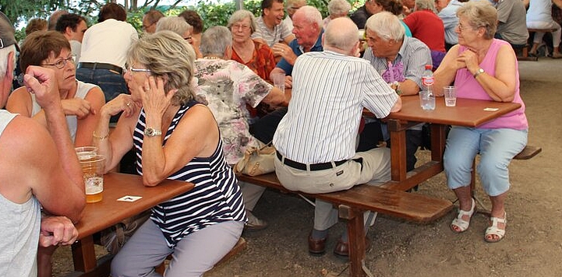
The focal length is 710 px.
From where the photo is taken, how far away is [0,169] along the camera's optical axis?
1742 millimetres

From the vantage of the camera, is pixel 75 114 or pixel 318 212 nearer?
pixel 75 114

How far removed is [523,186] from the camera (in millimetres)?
4728

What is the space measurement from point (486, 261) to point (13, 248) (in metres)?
2.57

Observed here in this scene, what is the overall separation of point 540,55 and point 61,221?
9926 millimetres

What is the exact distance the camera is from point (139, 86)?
2617 millimetres

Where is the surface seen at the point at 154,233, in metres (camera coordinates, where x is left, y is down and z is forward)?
(0.50, 0.38, 2.83)

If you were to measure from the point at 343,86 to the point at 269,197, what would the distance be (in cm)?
175

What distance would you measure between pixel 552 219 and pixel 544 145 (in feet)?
5.53

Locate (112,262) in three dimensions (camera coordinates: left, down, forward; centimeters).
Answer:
(67, 49, 283)

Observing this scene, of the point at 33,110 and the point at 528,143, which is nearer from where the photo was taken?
the point at 33,110

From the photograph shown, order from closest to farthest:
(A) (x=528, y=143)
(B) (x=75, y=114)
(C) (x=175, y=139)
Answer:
(C) (x=175, y=139) < (B) (x=75, y=114) < (A) (x=528, y=143)

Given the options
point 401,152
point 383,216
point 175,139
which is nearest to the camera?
point 175,139

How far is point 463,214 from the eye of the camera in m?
4.13

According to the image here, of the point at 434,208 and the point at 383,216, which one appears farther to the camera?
the point at 383,216

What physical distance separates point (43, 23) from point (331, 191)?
11.1 ft

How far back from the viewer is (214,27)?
4306mm

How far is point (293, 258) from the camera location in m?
3.92

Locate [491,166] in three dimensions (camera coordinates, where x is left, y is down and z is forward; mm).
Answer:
(-1145, 151, 3853)

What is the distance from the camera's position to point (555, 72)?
899cm

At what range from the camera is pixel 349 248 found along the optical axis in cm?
347

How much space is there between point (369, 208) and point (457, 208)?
1.40 m

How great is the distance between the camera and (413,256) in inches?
150
